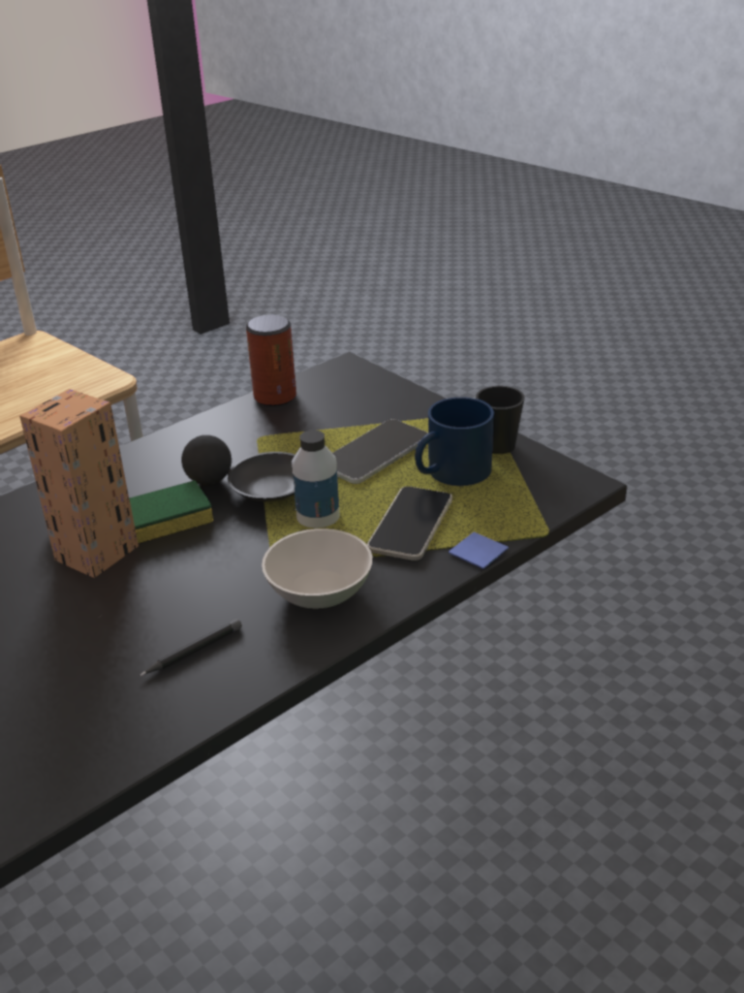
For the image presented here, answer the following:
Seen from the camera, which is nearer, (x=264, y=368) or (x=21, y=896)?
(x=264, y=368)

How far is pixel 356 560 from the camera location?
124.5cm

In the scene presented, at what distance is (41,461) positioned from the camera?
1.21 meters

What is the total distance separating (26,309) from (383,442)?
1.31m

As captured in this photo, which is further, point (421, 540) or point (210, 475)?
point (210, 475)

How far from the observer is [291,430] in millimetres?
1550

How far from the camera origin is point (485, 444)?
138.7 centimetres

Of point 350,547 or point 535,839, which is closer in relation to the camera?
point 350,547

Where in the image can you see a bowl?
(263,476)

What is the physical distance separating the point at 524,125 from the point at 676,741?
11.947 feet

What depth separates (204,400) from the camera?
3.17m

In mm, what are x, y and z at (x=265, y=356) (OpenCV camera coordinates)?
(-154, -203, 1562)

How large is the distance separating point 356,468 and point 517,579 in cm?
105.8

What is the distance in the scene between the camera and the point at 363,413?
1.58 m

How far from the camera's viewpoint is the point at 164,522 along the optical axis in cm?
133.0

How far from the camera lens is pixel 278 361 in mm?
1569

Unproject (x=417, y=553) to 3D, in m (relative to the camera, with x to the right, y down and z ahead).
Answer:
(0.053, 0.067, 1.274)

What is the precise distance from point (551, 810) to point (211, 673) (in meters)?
0.95

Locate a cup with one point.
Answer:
[504, 415]
